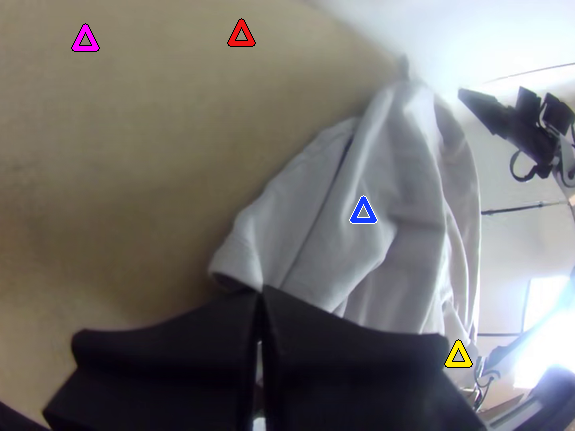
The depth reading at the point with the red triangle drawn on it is 14.6 centimetres.
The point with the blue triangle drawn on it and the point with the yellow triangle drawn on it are 41.3 centimetres apart.
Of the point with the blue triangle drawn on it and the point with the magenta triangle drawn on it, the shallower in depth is the point with the magenta triangle drawn on it.
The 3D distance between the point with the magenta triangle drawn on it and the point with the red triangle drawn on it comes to 9.7 centimetres.
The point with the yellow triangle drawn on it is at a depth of 38.0 centimetres.
